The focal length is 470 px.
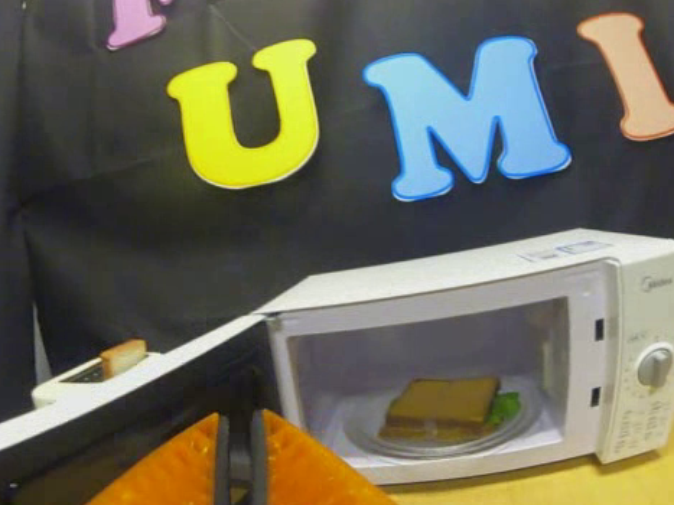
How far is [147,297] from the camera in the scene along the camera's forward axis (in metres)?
0.937

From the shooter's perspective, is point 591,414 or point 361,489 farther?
point 591,414

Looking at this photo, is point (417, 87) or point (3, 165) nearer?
point (417, 87)

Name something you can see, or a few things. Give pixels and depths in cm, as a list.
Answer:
- microwave (484,351): 62.8 cm
- sandwich (443,403): 50.0 cm

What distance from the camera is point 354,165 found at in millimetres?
846

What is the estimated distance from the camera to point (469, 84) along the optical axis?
792mm

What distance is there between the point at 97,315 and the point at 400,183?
0.725m

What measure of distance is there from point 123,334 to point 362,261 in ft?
1.818

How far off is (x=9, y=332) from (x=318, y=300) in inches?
33.29

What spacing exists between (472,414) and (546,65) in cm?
69.9

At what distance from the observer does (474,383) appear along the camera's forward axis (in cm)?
53.5

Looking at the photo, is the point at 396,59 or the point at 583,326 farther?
the point at 396,59

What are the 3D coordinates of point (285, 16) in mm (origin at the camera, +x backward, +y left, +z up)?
(-862, 86, 558)

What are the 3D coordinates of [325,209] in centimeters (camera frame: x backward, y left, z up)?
(-86.0, 2.0, 8.9)

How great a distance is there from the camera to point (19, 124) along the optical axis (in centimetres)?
95.5

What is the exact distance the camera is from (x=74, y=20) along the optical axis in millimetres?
947

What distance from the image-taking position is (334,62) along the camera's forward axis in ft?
2.768

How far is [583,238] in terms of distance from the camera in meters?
0.502
